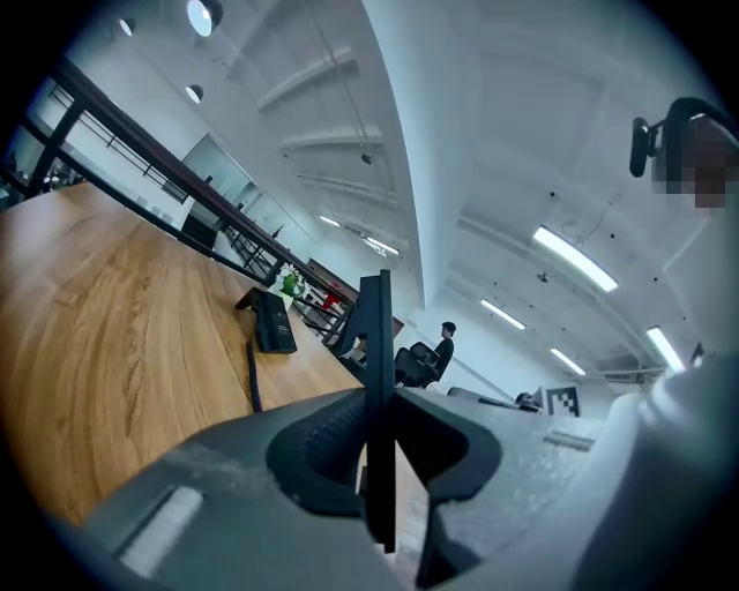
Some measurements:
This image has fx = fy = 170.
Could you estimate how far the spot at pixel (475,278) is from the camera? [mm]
Approximately 4037 millimeters.

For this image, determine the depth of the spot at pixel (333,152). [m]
It's about 3.313 meters away.

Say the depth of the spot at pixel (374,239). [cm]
Roughly 491.0 centimeters.

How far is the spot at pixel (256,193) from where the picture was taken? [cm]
469.5 centimeters or so.

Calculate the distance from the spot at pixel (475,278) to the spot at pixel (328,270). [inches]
It comes to 168.5 inches.

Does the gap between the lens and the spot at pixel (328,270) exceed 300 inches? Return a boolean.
false

